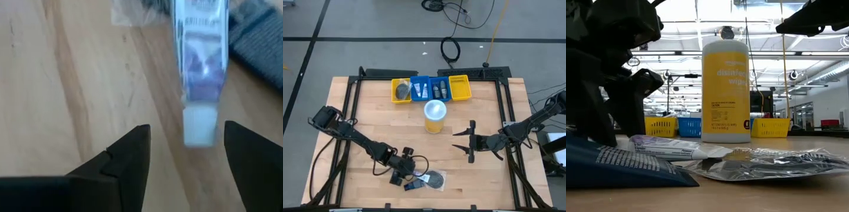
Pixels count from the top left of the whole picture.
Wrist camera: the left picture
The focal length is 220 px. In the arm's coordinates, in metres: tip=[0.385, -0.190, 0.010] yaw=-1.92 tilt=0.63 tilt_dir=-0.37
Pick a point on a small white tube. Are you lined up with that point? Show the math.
Small white tube: pixel (200, 53)
Where the gripper would land, going straight down: (186, 128)
Error right in the image ≈ 0.007 m
Error up in the image ≈ 0.037 m
Image right, in the arm's axes = (cos(yaw), sin(yaw)) = (cos(-1.92), sin(-1.92)) = (-0.342, -0.940)
Image up, in the arm's axes = (-sin(yaw), cos(yaw)) = (0.940, -0.342)
Move = error right × image right + error up × image up = 0.007 × (-0.342, -0.940) + 0.037 × (0.940, -0.342) = (0.032, -0.019) m
New position = tip + move = (0.385, -0.190) + (0.032, -0.019) = (0.417, -0.209) m
Length of the move = √(0.032² + (-0.019)²) = 0.037 m
Lined up (within 0.02 m)? 0.037 ≥ 0.02, so no
